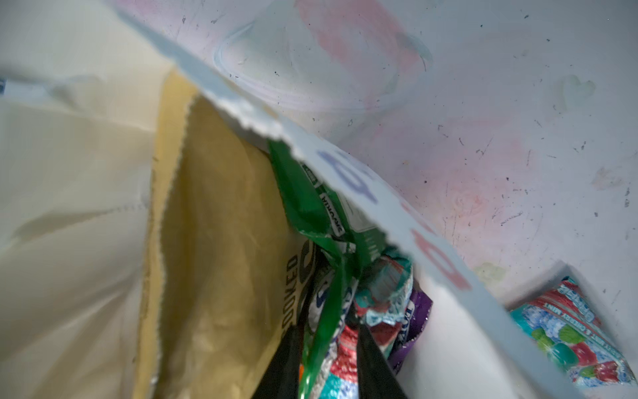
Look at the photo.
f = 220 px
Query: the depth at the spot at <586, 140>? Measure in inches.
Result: 10.2
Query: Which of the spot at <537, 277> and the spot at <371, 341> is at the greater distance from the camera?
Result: spot at <537, 277>
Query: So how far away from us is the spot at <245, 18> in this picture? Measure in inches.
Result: 11.3
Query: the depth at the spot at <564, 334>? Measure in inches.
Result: 9.8
